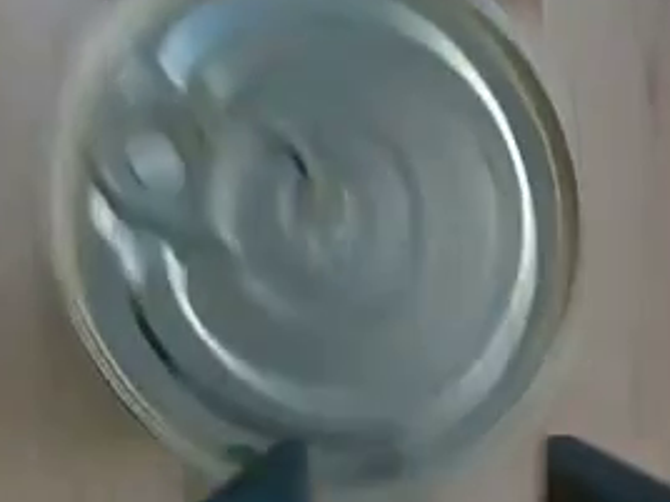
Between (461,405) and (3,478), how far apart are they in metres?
0.092

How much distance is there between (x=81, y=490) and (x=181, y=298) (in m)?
0.039

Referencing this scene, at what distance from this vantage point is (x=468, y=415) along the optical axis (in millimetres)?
174

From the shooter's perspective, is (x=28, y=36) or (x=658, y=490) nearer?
(x=658, y=490)

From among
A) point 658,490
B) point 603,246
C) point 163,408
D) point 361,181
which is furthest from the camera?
point 603,246

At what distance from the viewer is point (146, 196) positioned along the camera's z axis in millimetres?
154

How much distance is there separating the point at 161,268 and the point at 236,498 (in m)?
0.077

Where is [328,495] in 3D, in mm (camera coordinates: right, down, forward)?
(-1, 49, 160)

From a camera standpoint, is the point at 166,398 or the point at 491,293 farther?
the point at 491,293

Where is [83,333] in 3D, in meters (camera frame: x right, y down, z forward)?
(-0.045, 0.015, 0.146)

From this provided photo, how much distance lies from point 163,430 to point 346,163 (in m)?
0.065

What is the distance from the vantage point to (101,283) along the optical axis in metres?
0.149

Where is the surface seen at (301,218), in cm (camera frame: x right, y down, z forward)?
(-0.7, -0.6, 16.5)

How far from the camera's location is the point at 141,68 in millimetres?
157

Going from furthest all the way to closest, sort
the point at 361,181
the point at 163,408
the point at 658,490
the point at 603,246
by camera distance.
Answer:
the point at 603,246 → the point at 361,181 → the point at 163,408 → the point at 658,490

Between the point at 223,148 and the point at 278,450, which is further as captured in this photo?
the point at 223,148

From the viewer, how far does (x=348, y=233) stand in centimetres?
16.9

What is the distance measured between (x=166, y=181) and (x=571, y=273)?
0.314 ft

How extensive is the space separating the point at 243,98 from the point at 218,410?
0.061 meters

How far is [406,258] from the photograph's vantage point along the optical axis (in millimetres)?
173

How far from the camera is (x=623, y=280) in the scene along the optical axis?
0.642ft

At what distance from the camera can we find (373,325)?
16.8 cm

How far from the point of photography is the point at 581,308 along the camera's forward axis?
0.190 meters
